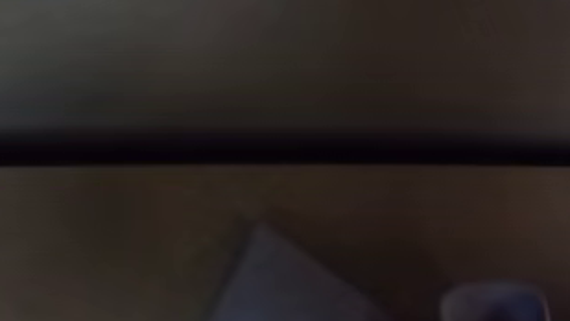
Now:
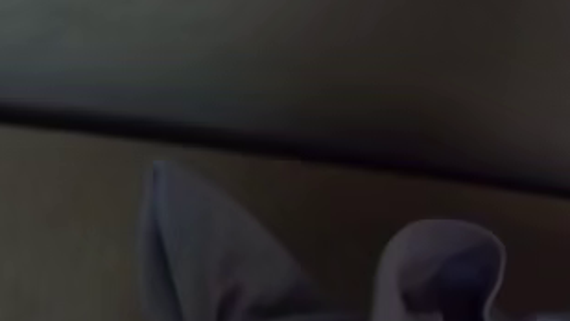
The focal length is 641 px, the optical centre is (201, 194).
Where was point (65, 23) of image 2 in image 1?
out of view
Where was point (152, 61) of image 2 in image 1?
[126, 54]
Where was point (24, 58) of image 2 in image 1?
out of view
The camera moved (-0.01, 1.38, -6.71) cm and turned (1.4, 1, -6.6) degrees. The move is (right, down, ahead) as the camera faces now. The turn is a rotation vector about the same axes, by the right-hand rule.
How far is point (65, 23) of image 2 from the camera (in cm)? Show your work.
In image 1: out of view, so can't triangulate
Estimated depth ≈ 20.6 cm
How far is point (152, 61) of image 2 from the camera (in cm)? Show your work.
In image 1: (126, 54)
Lens distortion: small
With the camera's turn undone = (126, 54) rotated by (-1.4, -1, 6.6) degrees = (131, 62)
Shift in x = 131 - 152 = -21 px
Pixels from centre = 131 - 201 = -70 px
Depth = (focal length * move right - pixels from centre * move ahead) / shift = (641 * (-0.01) - (-70) * (-6.71)) / (-21) = (-6.41 - 469.7) / (-21) = -476.11 / (-21) = 22.7 cm
